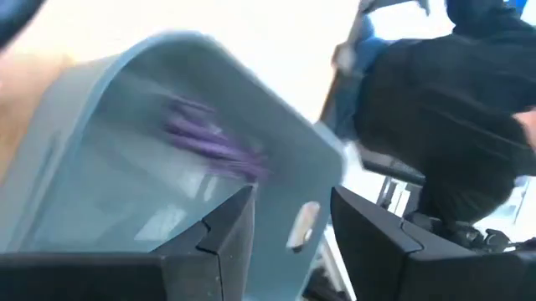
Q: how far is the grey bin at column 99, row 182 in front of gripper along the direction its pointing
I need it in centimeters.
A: around 4.2 cm
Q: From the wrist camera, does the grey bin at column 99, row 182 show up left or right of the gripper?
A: left
